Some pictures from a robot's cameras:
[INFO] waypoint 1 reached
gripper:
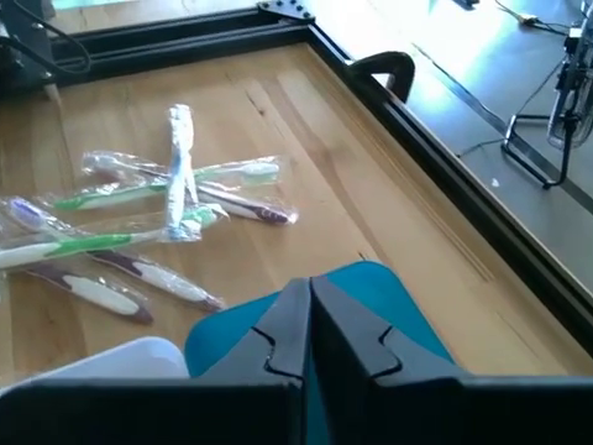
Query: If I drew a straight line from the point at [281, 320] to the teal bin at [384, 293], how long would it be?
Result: 16.6 cm
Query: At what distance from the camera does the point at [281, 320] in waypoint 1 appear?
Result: 7.7 cm
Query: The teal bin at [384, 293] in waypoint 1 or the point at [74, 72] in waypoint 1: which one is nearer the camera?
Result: the teal bin at [384, 293] in waypoint 1
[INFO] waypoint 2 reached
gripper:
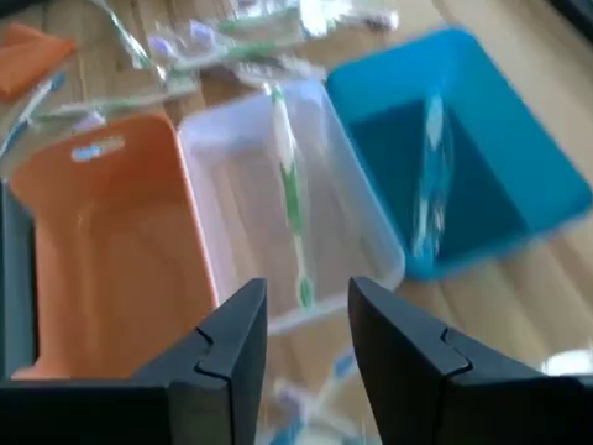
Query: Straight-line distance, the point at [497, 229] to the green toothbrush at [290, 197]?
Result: 16.6 cm
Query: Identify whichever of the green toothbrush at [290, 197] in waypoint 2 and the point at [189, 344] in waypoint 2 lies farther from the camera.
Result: the green toothbrush at [290, 197] in waypoint 2
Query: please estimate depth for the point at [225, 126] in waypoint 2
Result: 34.4 cm
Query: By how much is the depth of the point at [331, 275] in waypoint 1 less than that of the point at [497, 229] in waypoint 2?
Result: 9.2 cm
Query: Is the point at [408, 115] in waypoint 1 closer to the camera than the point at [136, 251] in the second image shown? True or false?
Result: false
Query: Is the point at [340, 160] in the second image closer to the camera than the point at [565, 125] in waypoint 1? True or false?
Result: true
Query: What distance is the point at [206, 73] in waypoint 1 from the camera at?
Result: 46.7 cm
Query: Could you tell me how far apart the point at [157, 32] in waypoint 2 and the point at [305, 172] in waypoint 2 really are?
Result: 25.9 cm
